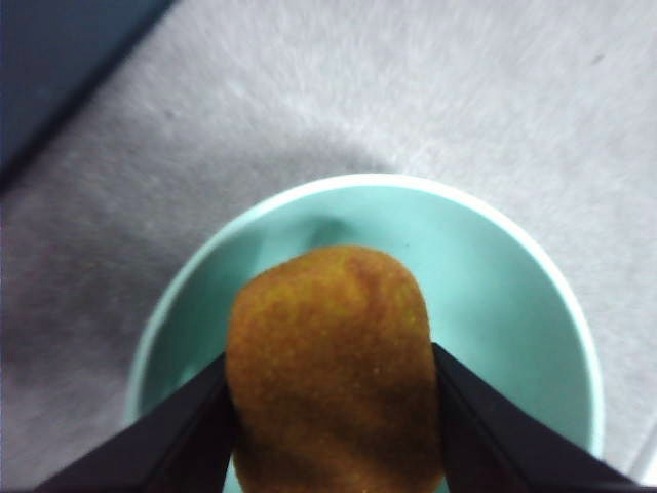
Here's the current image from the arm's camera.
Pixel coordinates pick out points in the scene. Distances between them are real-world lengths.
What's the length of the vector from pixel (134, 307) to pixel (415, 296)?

0.110 m

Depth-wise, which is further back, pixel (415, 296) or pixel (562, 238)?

pixel (562, 238)

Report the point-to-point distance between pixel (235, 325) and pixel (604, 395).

0.164 m

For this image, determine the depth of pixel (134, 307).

0.166 m

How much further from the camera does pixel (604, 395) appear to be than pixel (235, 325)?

0.092 m

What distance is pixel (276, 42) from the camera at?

0.184 m

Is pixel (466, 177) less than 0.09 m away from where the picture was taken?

no

